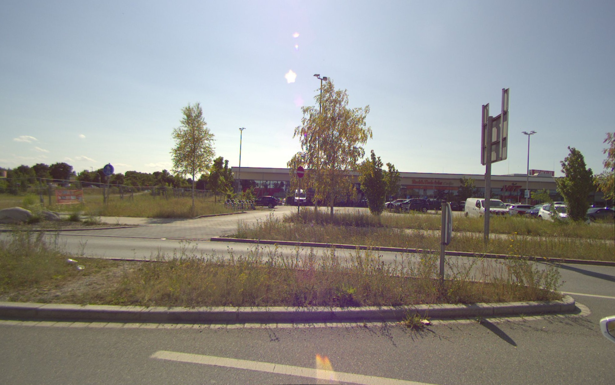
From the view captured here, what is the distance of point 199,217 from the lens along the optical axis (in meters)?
15.9

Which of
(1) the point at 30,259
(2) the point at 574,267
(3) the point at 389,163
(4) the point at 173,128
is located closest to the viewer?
(1) the point at 30,259

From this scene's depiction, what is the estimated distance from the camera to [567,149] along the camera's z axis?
20.7 meters

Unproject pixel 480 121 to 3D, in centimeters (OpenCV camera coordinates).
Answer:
(604, -248, 1118)

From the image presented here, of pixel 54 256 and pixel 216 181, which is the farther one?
pixel 216 181

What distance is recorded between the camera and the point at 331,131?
18149 mm

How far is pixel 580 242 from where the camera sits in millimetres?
9751

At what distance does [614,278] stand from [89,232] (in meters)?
14.2

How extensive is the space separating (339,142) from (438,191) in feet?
184

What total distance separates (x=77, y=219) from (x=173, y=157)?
22.0 feet

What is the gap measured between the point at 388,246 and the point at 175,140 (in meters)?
15.7

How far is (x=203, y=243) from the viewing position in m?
8.80

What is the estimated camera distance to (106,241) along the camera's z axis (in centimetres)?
887

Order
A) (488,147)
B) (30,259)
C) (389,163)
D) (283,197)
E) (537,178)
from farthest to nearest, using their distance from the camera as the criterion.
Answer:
1. (537,178)
2. (283,197)
3. (389,163)
4. (488,147)
5. (30,259)

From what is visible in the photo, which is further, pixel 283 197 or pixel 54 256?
pixel 283 197

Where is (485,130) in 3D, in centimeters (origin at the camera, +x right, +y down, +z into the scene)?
(578, -204, 1036)

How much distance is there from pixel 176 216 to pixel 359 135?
10728 millimetres

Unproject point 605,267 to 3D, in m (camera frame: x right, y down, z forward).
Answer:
(7.06, 1.66, 7.53)

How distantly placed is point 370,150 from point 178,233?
15830 mm

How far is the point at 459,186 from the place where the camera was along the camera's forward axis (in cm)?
5709

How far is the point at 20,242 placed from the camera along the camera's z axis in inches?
191

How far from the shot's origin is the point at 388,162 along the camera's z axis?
39682 millimetres

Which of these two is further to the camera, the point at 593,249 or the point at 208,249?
the point at 593,249
